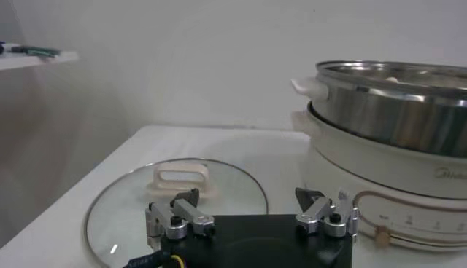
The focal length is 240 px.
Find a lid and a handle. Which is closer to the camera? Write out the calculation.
Lid: pixel (232, 195), depth ≈ 42.1 cm
Handle: pixel (309, 87), depth ≈ 35.1 cm
Comparison: 35.1 < 42.1
Closer to the camera: handle
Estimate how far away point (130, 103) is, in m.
0.73
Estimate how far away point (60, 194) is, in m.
0.89
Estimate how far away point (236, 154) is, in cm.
57.2
